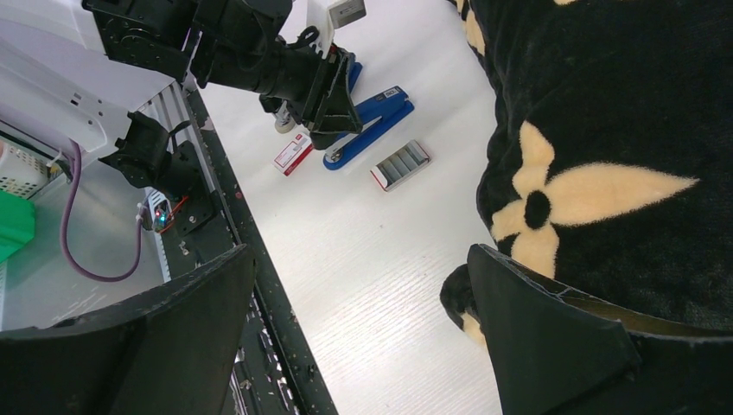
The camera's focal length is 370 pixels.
remaining end effector advance to the small red-edged box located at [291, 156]? Answer: 0.340 m
How far do the fingertips need to slide left or right to match up with the blue stapler located at [388, 107]? Answer: 0.035 m right
Left or right of the claw is the small red-edged box? Answer: left
Measured only along the gripper's pointing direction, how far away from the fingertips is the blue stapler located at [388, 107]? Answer: 0.357 m
